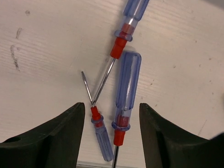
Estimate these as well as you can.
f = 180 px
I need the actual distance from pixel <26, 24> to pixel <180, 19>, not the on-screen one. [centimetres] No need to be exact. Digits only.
16
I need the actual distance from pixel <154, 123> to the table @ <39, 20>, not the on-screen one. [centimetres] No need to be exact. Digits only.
15
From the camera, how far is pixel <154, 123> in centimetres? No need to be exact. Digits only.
9
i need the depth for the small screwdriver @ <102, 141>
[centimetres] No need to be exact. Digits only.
23
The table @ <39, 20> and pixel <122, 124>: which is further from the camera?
pixel <122, 124>
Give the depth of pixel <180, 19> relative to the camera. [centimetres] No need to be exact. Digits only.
20
